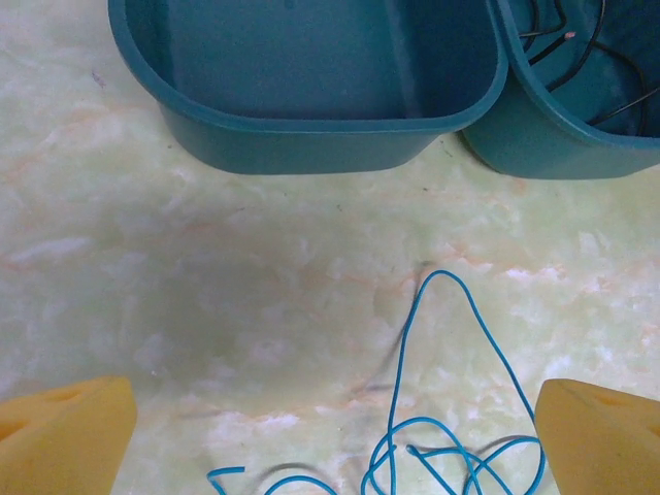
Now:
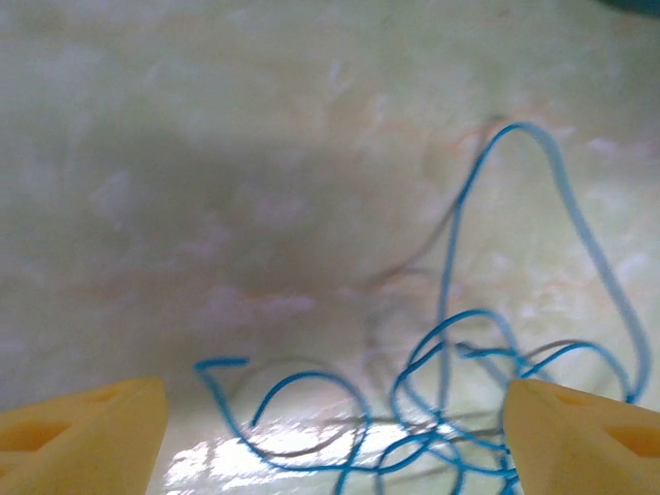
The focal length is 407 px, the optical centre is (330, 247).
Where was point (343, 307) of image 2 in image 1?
[320, 421]
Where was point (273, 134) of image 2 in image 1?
[262, 295]
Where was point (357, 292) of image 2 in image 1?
[330, 408]
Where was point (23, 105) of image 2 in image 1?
[95, 294]
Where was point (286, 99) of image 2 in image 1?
[270, 270]
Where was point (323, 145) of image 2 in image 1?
[298, 299]
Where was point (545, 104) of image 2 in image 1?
[465, 249]
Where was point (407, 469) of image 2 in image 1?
out of view
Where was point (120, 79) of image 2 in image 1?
[158, 270]
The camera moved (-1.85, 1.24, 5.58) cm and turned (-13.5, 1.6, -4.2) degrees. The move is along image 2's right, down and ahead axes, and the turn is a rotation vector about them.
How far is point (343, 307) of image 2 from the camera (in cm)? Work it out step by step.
Match in image 1: (320, 421)
Lens distortion: small
Corrected for the turn = (320, 421) rotated by (13.5, -1.6, 4.2) degrees = (301, 315)
Disparity in x = 301 - 343 = -42 px
Pixels from centre = 301 - 330 = -29 px
Depth = (focal length * move right - pixels from centre * move ahead) / disparity = (407 * (-1.85) - (-29) * 5.58) / (-42) = (-752.95 - (-161.82)) / (-42) = -591.13 / (-42) = 14.1 cm
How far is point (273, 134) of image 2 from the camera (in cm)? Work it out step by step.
Match in image 1: (262, 295)
Lens distortion: small
Corrected for the turn = (262, 295) rotated by (13.5, -1.6, 4.2) degrees = (250, 193)
Disparity in y = 193 - 134 = 59 px
Pixels from centre = 193 - 247 = -54 px
Depth = (focal length * move down - pixels from centre * move ahead) / disparity = (407 * 1.24 - (-54) * 5.58) / 59 = (504.68 - (-301.32)) / 59 = 806 / 59 = 13.7 cm
